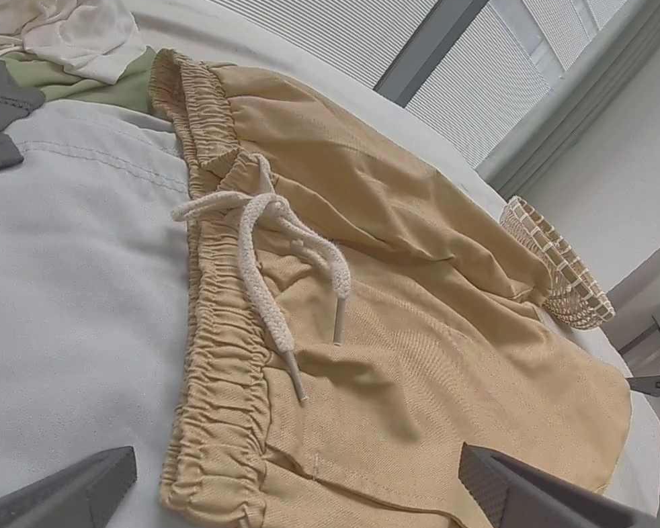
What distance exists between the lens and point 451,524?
13.3 cm

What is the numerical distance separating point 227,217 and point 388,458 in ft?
0.44

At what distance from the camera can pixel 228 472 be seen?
0.09 m

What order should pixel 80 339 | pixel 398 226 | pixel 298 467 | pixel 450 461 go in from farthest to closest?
pixel 398 226 → pixel 450 461 → pixel 298 467 → pixel 80 339

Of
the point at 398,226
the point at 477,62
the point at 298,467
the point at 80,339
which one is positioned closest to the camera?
the point at 80,339

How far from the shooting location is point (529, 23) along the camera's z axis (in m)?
1.26

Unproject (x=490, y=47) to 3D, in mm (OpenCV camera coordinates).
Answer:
(703, -927, 1306)

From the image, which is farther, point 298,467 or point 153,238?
point 153,238

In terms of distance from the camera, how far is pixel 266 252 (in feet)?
0.56

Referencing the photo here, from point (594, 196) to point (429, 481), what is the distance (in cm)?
213.3

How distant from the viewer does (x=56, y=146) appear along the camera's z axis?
4.45 inches

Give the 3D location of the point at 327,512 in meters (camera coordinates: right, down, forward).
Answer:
(0.001, 0.080, 0.097)

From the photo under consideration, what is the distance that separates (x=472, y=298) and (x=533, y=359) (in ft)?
0.31

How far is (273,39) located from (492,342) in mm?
884

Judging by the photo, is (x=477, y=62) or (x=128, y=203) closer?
(x=128, y=203)

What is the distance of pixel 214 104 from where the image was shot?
20.9 cm

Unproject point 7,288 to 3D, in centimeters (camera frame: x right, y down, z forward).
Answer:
(-9.0, 0.6, 7.3)

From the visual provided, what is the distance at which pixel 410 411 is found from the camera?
0.17 m

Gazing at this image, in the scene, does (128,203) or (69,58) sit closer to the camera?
(128,203)

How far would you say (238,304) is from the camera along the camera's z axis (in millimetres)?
136

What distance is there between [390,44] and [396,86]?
17.3 cm

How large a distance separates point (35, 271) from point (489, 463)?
0.462 ft

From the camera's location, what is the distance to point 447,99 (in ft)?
4.77
